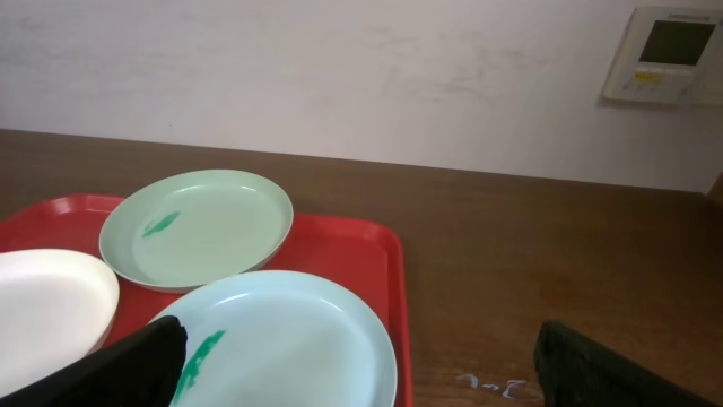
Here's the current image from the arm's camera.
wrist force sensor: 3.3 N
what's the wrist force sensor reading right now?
the wrist force sensor reads 3.3 N.

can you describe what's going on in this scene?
a red tray holding three pale dishes sits on the left side of a brown wooden table, and two of the dishes have green marks on them. behind the table is a whitish wall with a control panel mounted at the upper right. two dark gripper fingers poke in at the bottom of the view.

Is the pale blue plate at (306, 340) to the gripper's left or to its right?
Left.

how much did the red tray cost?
i can't tell the tray's price from a photo.

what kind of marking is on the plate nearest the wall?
a green smear

how much further forward from the jaw tips to the pale blue plate at (306, 340)
0.144 m.

